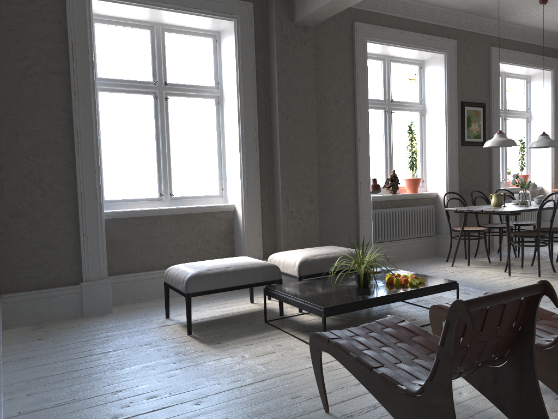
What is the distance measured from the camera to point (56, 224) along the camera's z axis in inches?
162

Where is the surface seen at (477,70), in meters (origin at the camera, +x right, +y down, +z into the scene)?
(2.53, -1.98, 6.89)

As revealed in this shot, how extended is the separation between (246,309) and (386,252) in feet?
8.64

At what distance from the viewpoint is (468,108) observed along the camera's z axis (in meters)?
6.80

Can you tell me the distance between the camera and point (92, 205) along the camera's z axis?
167 inches

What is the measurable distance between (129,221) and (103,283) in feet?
2.18

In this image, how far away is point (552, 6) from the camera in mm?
6335

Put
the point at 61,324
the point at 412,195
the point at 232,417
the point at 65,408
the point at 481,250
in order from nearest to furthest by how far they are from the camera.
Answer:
1. the point at 232,417
2. the point at 65,408
3. the point at 61,324
4. the point at 412,195
5. the point at 481,250

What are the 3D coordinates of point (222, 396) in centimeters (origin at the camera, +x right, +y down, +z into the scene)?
(-41, 99, 257)

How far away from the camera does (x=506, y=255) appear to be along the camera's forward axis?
6.68 m

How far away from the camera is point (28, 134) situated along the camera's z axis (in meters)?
3.98

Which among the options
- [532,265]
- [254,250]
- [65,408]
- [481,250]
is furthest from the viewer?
[481,250]

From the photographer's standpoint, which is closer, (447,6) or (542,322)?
(542,322)

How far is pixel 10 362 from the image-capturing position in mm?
3177

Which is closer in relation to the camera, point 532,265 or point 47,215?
point 47,215

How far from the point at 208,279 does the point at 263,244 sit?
1516 mm

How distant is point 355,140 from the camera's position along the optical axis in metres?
5.78

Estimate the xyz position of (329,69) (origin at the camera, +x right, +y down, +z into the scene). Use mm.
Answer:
(346, -1613, 5549)

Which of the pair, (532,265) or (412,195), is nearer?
(532,265)

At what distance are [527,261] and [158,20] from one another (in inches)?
206

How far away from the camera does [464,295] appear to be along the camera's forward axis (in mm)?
4555

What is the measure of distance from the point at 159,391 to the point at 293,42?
3.72 metres

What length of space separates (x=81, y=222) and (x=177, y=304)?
44.9 inches
